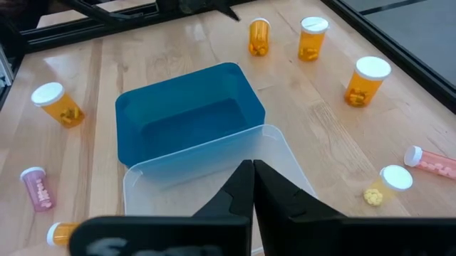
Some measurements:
Prompt: Euclidean distance to the gripper's fingertips: which is smaller, that of the white cap at (50, 92) or that of the blue rectangular plastic bin at (194, 109)? Name the object.
Response: The blue rectangular plastic bin.

Prompt: Would a person carrying the pink medicine bottle at (33, 174) over to the blue rectangular plastic bin at (194, 109) have to move it toward the right or the left side of the photo?
Response: Right.

Prompt: In the camera image, is the pink medicine bottle at (33, 174) up or down from the white cap at (50, 92)?
Response: Down.

